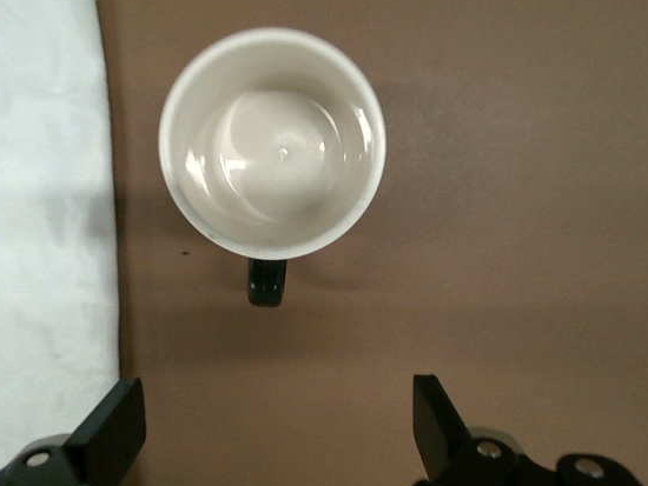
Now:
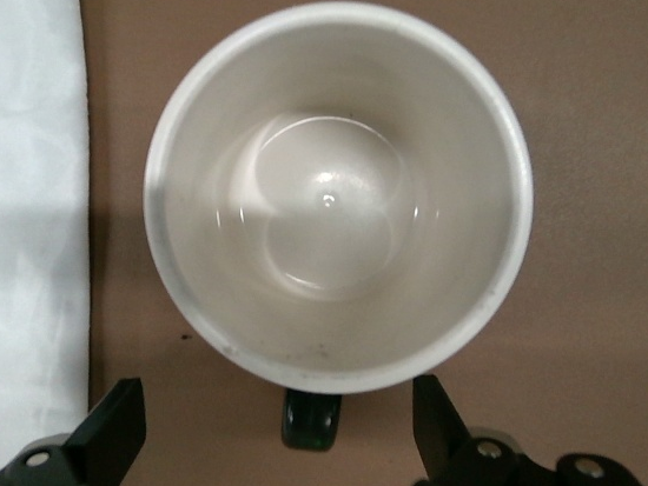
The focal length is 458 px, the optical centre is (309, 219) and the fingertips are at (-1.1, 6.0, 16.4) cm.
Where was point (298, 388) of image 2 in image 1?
[254, 257]
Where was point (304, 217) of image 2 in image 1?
[267, 165]
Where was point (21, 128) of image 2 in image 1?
[61, 105]
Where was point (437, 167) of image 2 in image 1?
[350, 126]
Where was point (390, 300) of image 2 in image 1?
[323, 217]
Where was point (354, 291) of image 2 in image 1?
[301, 214]
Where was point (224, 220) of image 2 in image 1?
[211, 169]
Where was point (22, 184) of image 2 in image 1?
[65, 146]
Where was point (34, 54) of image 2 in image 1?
[67, 52]
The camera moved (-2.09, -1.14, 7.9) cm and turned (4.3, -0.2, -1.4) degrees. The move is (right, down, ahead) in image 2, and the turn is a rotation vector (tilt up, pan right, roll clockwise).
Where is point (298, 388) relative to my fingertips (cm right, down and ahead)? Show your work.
Match in image 1: (254, 257)
Lens distortion: small
Without the rotation = (254, 257) rotated by (-4.3, 0.2, 1.4) degrees = (254, 291)
Parallax in y = 291 - 388 = -97 px
Pixels from centre = 291 - 219 = 72 px
Depth = (focal length × move down - pixels from centre × move ahead) / parallax = (458 × (-1.14) - 72 × 7.9) / (-97) = (-522.12 - 568.8) / (-97) = -1090.92 / (-97) = 11.2 cm
Right of the camera = (x - centre x) × depth / focal length = (298 - 309) × 11.2 / 458 = -0.3 cm
Down from the camera = (y - centre y) × depth / focal length = (388 - 219) × 11.2 / 458 = 4.1 cm
From the fingertips = (right, down, depth) - fingertips = (-0.3, 4.1, 11.2) - (-1.1, 6.0, 16.4) = (0.8, -1.9, -5.2) cm
Would the fingertips close on that exact spot? no
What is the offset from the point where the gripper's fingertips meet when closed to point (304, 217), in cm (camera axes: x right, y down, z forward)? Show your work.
Match in image 1: (267, 165)
Lens distortion: small
Without the rotation = (267, 165) rotated by (-4.3, 0.2, 1.4) degrees = (270, 199)
Parallax in x = 270 - 304 = -34 px
Pixels from centre = 270 - 309 = -39 px
Depth = (focal length × move right - pixels from centre × move ahead) / parallax = (458 × (-2.09) - (-39) × 7.9) / (-34) = (-957.22 - (-308.1)) / (-34) = -649.12 / (-34) = 19.1 cm
Right of the camera = (x - centre x) × depth / focal length = (304 - 309) × 19.1 / 458 = -0.2 cm
Down from the camera = (y - centre y) × depth / focal length = (217 - 219) × 19.1 / 458 = -0.1 cm
From the fingertips = (right, down, depth) - fingertips = (-0.2, -0.1, 19.1) - (-1.1, 6.0, 16.4) = (0.9, -6.1, 2.7) cm
Would the fingertips close on that exact spot? no
